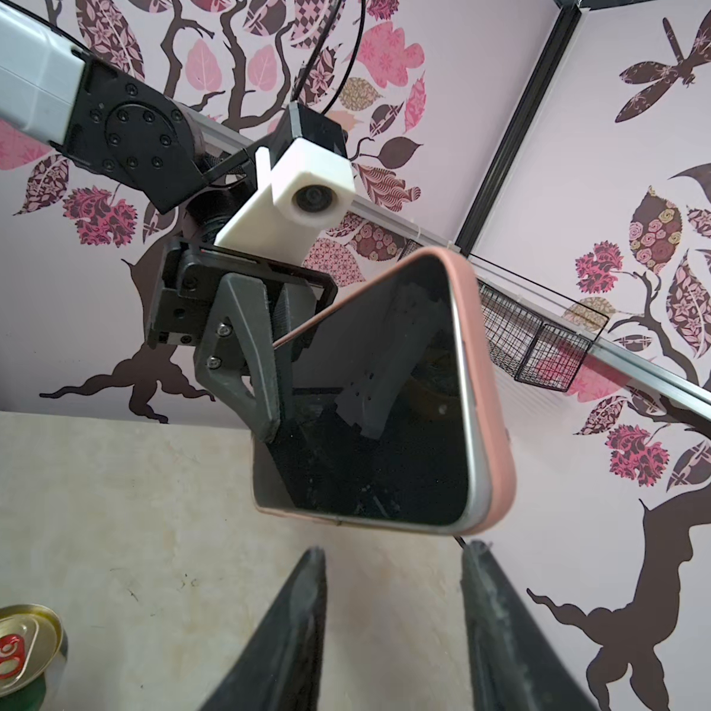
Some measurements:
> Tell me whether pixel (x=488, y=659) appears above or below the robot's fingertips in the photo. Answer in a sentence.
Pixel (x=488, y=659) appears below the robot's fingertips in the photo.
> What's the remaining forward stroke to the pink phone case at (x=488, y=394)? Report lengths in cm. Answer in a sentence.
Along the gripper's pointing direction, the pink phone case at (x=488, y=394) lies ahead of the fingertips by 2.1 centimetres.
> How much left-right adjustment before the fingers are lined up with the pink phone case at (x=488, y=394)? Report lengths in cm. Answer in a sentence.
Lining my fingers up with the pink phone case at (x=488, y=394) takes a sideways move of 2.2 centimetres right.
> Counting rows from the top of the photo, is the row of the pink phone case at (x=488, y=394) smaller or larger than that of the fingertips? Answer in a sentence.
The row number is smaller for the pink phone case at (x=488, y=394).
